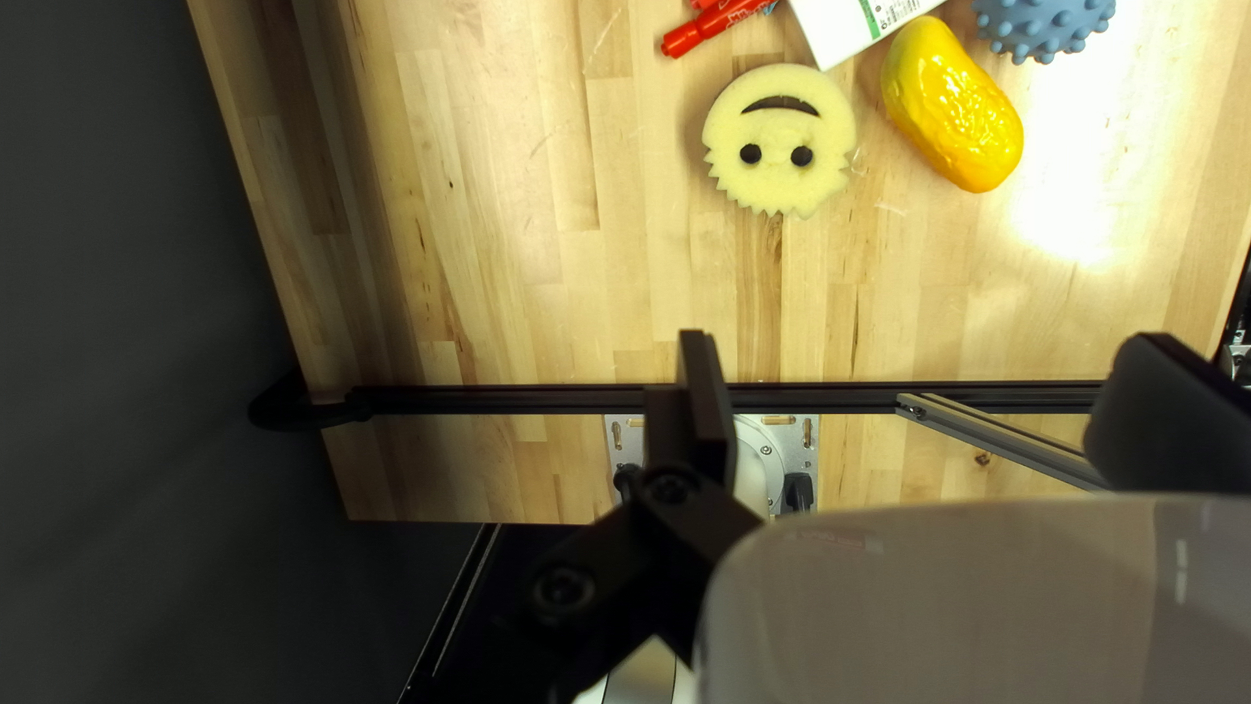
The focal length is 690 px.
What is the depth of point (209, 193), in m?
0.570
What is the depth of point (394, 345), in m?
0.625
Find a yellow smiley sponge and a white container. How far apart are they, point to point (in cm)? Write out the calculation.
Yellow smiley sponge: pixel (779, 126), depth: about 46.6 cm
White container: pixel (840, 32), depth: about 44.1 cm
Difference across the image: about 6.1 cm
Depth difference = 46.6 - 44.1 = 2.5 cm
Distance = sqrt(difference across the image^2 + depth difference^2) = sqrt(6.1^2 + 2.5^2) = 6.6 cm
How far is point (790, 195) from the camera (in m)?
0.481
